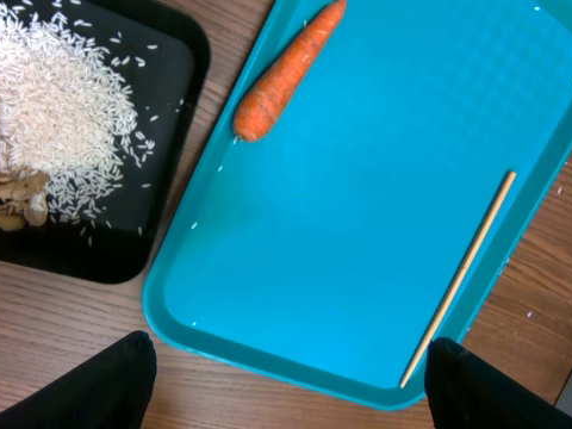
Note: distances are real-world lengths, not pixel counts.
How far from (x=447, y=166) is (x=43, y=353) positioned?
376 millimetres

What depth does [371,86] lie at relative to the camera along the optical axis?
0.317 meters

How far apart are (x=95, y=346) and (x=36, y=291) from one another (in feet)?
0.209

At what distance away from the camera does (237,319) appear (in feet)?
1.116

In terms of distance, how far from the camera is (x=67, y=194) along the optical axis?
28.2cm

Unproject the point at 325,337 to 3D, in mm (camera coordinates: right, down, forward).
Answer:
(38, 117, 365)

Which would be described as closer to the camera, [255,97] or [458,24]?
[255,97]

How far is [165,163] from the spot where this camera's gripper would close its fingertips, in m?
0.230

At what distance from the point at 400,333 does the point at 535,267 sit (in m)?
0.164

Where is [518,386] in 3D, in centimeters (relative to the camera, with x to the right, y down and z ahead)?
(4.1, 3.1, 6.7)

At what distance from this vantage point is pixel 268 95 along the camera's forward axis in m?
0.277

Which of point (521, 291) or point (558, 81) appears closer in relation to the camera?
point (558, 81)

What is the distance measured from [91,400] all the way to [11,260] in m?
0.239

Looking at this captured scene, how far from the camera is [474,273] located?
1.271ft

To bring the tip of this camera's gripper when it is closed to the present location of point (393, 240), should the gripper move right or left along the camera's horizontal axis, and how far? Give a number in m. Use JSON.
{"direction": "right", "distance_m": 0.099}

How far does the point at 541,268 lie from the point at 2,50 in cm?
51.0

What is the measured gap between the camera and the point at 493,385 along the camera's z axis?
2.65 inches

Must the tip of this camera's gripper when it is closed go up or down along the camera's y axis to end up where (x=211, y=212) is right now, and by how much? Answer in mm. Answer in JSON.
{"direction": "up", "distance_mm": 35}

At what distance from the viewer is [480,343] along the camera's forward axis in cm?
41.2

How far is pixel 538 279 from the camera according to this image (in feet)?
1.341

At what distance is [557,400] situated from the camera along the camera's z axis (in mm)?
464

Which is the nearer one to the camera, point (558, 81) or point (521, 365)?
point (558, 81)

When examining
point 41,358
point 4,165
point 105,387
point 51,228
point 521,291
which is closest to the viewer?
point 105,387

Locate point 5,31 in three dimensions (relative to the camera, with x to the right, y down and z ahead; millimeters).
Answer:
(-182, -119, 251)

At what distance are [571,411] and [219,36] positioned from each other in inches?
22.49

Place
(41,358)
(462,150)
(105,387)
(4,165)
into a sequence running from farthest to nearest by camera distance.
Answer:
1. (462,150)
2. (41,358)
3. (4,165)
4. (105,387)

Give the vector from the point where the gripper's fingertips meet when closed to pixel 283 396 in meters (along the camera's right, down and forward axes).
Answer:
(-0.003, 0.141, 0.275)
